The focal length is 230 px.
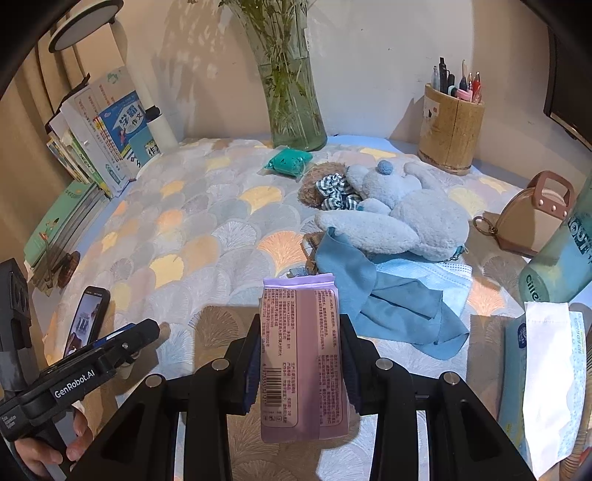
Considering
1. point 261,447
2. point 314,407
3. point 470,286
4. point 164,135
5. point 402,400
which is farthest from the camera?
point 164,135

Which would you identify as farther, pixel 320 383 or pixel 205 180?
pixel 205 180

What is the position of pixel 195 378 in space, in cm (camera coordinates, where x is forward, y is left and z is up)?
(6.9, 3.7, -4.2)

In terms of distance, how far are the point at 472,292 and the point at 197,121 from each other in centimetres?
58.6

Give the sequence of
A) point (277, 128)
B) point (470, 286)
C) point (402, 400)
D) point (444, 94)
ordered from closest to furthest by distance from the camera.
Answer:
point (402, 400) < point (470, 286) < point (444, 94) < point (277, 128)

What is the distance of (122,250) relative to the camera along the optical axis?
27.2 cm

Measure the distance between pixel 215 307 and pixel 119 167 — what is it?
483mm

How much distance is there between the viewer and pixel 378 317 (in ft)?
0.516

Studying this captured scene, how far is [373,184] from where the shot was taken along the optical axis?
189 millimetres

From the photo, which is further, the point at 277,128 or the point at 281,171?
the point at 277,128

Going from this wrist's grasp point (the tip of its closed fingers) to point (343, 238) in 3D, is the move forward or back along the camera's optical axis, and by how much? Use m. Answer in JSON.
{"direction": "forward", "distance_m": 0.031}

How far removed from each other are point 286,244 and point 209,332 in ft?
0.365

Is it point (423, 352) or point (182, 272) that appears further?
point (182, 272)

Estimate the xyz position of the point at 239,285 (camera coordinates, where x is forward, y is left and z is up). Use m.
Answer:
(0.206, 0.055, -0.021)

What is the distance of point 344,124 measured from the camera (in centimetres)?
34.6

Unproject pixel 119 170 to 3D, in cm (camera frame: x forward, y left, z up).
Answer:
(39.1, 43.1, 22.3)

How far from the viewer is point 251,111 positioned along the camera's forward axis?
37.3 centimetres

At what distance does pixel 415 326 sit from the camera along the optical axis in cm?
14.6

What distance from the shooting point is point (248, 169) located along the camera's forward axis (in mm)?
319

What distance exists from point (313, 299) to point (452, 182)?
10.30 inches

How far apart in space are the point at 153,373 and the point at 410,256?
256 millimetres

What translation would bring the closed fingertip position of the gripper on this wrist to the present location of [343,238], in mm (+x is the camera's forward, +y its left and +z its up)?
(31, -31, 54)

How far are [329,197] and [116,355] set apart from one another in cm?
23.3

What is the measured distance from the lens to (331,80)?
0.283 meters

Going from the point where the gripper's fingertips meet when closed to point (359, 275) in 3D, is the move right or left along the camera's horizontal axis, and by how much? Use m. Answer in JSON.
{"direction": "right", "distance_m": 0.043}

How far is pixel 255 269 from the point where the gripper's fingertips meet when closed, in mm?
99

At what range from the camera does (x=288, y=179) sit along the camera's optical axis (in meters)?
0.287
